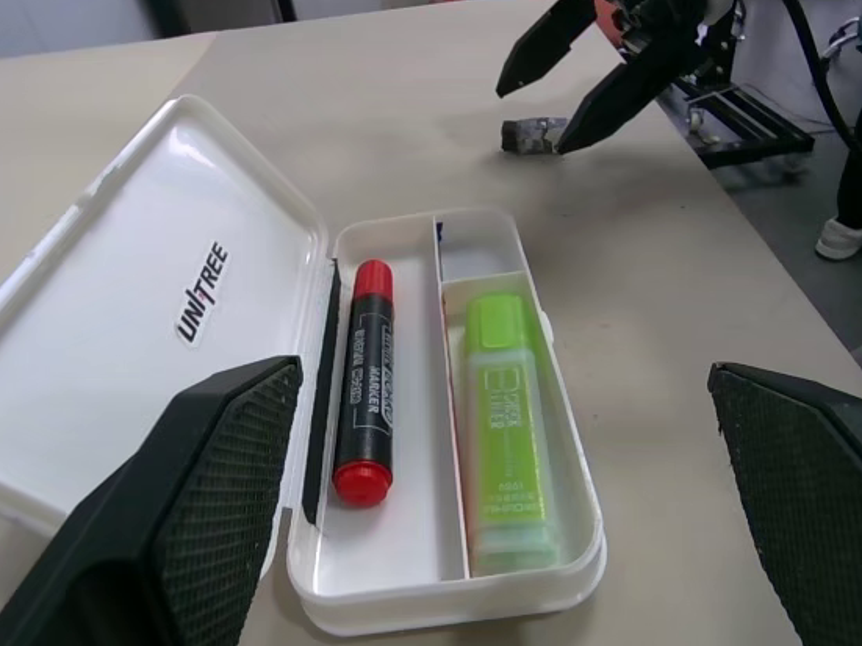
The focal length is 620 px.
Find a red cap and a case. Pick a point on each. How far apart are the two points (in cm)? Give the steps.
Red cap: at (363, 480), depth ≈ 18.8 cm
Case: at (190, 268), depth ≈ 20.9 cm
Gap across the image ≈ 9.2 cm
Depth gap = 20.9 - 18.8 = 2.1 cm
Distance = √(gap across the image² + depth gap²) = √(9.2² + 2.1²) = 9.4 cm
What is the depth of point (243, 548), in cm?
7.7
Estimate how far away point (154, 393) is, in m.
0.171
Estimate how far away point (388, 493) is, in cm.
20.2
